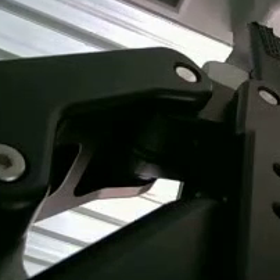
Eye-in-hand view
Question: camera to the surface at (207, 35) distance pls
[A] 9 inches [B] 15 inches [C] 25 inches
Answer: [B] 15 inches

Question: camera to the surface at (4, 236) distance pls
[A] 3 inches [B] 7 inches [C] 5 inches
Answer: [A] 3 inches

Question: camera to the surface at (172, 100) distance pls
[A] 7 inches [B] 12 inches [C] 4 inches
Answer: [C] 4 inches

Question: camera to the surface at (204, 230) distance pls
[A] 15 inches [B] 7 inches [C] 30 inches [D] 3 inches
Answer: [D] 3 inches

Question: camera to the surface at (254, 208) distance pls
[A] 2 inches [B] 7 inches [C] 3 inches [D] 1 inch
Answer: [C] 3 inches

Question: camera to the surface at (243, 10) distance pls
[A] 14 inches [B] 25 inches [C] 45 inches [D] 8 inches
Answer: [A] 14 inches

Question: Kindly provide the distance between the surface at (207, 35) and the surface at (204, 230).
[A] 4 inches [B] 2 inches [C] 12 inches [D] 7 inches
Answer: [C] 12 inches

